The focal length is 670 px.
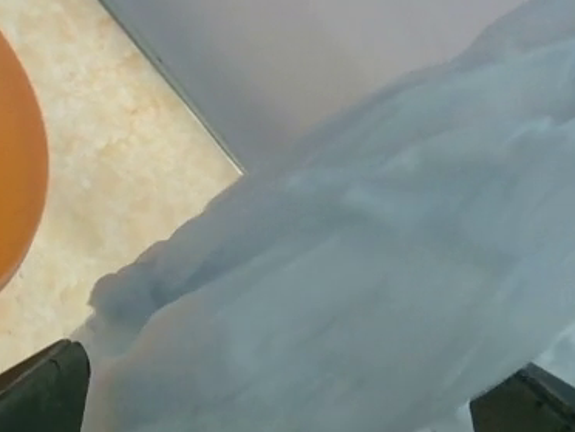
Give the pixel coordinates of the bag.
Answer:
[473,251]

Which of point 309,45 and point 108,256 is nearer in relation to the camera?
point 108,256

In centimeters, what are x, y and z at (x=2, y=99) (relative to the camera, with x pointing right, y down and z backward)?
(-16.3, -6.6, -38.3)

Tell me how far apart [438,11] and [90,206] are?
16.78 inches

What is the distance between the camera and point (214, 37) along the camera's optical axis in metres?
0.86

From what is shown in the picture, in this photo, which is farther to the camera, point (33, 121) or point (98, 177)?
point (98, 177)

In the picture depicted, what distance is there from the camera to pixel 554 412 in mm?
101

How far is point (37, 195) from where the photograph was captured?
35.2 centimetres

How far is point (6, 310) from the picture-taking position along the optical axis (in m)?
0.57

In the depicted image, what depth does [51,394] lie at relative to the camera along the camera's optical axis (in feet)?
0.41

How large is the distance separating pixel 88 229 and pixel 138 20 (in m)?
0.32

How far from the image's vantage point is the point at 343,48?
0.81 metres

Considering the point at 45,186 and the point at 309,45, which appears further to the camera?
the point at 309,45

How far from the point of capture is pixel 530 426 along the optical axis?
0.358ft

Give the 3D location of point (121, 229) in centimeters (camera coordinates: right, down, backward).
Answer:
(-17.4, 1.5, -69.8)

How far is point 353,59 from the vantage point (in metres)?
0.81

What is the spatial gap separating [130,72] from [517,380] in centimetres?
75.2

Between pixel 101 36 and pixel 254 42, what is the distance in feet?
0.60
